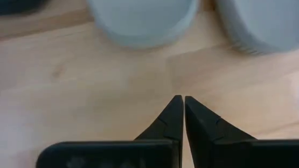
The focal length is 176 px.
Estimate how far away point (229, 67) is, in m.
0.159
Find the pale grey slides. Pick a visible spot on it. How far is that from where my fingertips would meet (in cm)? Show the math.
Where the fingertips would meet: pixel (188, 103), depth ≈ 10.9 cm
Pale grey slides: pixel (140, 9), depth ≈ 12.4 cm
Forward = object depth − fingertip depth = 12.4 − 10.9 = 1.5 cm
Right of the fingertips ≈ -3.2 cm
Down from the fingertips ≈ -6.4 cm
Total distance = √(forward² + right² + down²) = √(1.5² + (-3.2)² + (-6.4)²) = 7.3 cm
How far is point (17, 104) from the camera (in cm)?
13.5
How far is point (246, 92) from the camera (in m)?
0.160
